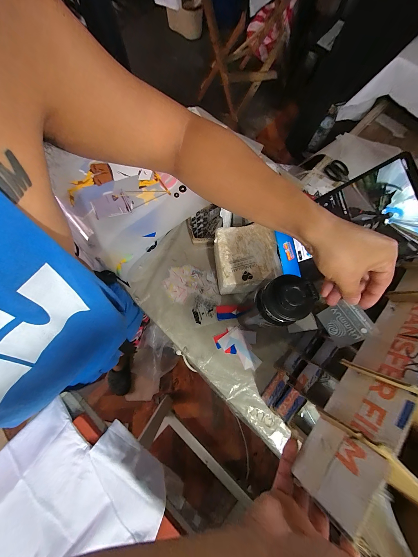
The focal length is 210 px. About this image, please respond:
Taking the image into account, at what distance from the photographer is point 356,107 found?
77.6 cm

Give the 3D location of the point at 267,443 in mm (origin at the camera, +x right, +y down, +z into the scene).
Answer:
(134, 377, 478)

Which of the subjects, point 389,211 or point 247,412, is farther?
point 247,412

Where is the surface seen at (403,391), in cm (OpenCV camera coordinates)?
(20.1, 11.8, 21.7)

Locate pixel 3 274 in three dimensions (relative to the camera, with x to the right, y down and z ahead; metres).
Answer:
(-0.170, -0.003, 0.173)

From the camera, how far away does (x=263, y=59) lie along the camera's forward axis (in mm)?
1841

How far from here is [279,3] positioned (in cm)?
145.2

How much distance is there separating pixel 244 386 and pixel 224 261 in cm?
29.8

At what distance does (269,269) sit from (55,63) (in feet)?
1.342

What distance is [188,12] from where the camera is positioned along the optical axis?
5.918 feet

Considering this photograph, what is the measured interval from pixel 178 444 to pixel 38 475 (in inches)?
33.08

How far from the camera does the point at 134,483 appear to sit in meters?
0.343

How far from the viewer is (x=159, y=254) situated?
0.586 m

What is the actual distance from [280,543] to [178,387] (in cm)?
104.8

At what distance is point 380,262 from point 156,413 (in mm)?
1034

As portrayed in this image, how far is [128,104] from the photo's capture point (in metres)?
0.206

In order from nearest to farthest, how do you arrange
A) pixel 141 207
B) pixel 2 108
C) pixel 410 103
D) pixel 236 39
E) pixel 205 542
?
1. pixel 2 108
2. pixel 205 542
3. pixel 141 207
4. pixel 410 103
5. pixel 236 39

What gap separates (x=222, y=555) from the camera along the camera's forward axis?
16.3 centimetres

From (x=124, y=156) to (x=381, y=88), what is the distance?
96.9cm

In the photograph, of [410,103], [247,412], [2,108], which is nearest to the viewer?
[2,108]

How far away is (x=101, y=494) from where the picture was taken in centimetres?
33.8

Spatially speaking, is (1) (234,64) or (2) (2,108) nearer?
(2) (2,108)
